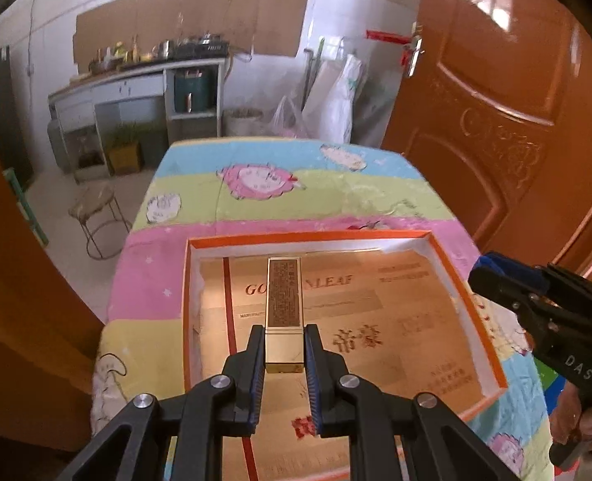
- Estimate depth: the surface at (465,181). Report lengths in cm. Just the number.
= 63.6
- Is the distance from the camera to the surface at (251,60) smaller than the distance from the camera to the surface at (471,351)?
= No.
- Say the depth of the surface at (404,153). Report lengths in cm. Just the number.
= 91.1
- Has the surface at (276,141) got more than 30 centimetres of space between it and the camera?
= Yes.
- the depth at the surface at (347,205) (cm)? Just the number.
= 37.5
